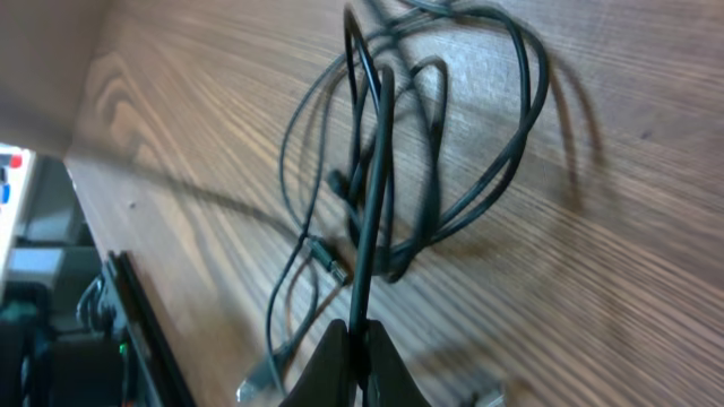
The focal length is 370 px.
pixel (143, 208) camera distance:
0.408 m
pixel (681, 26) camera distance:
0.127 m
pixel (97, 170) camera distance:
0.536 m
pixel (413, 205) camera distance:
0.187 m
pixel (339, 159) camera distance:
0.222 m
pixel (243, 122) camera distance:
0.296 m
